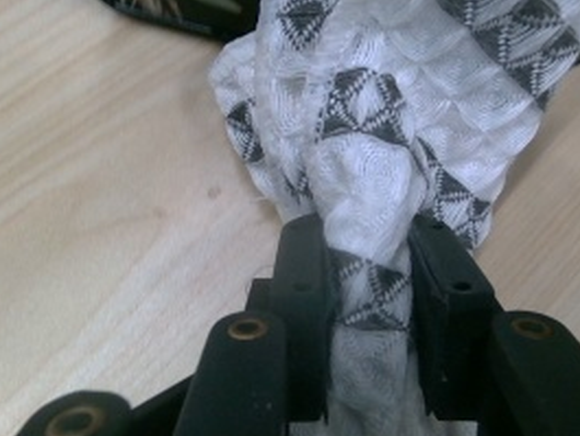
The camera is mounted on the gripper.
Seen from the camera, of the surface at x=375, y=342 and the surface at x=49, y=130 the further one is the surface at x=49, y=130.
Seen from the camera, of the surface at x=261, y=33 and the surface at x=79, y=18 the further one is the surface at x=79, y=18.
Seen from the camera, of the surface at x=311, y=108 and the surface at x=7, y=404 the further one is the surface at x=7, y=404.
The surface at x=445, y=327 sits 7 cm from the camera.
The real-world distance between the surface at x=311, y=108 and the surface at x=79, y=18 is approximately 10 cm.
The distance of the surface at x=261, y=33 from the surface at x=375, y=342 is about 6 cm.
